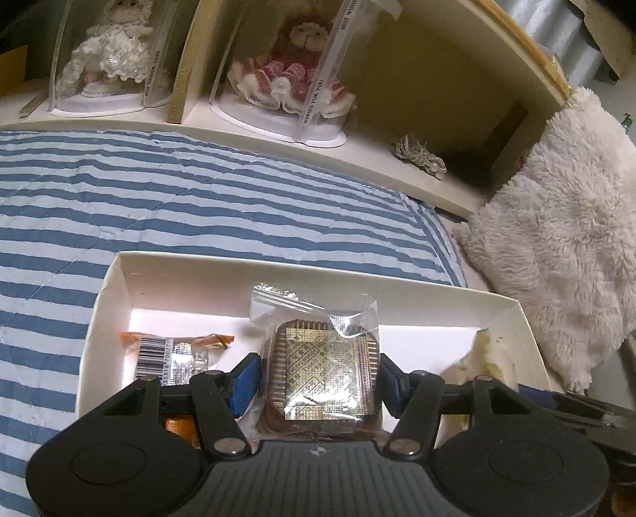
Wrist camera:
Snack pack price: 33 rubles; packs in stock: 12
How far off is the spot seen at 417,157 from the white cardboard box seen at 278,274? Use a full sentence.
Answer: Measured in 3D, the distance from the white cardboard box seen at 278,274 to the spot seen at 417,157 is 38.8 cm.
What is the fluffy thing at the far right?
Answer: A fluffy, off-white cushion
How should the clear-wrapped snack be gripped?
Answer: Gently by its sides, without crushing it
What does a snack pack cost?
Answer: A snack pack costs 33 rubles.
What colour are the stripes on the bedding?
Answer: Blue and white
